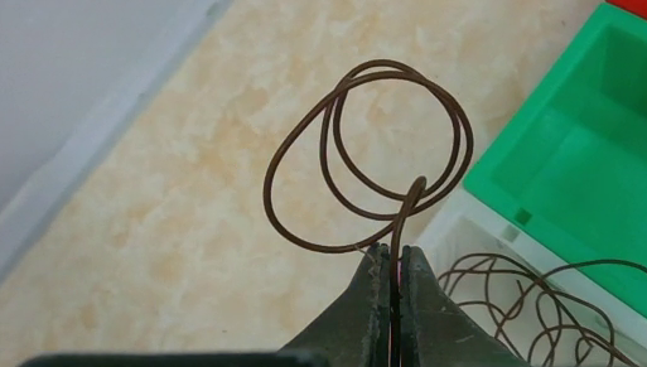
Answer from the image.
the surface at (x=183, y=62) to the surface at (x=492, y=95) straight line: 26cm
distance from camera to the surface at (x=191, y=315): 40cm
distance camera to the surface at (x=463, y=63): 37cm
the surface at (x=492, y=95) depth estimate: 35cm
